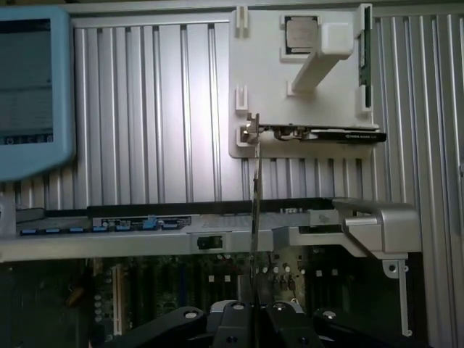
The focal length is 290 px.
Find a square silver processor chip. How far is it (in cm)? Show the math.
Pixel: (301, 29)
Endpoints: (301, 17), (301, 53)
Apparent span = 53 - 17 = 36 px
Actual span ≈ 5.0 cm
Depth = focal length × actual span / apparent span = 290 × 5.0 / 36 = 40.3 cm
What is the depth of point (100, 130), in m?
0.397
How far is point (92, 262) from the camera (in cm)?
34.9
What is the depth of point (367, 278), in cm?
30.4
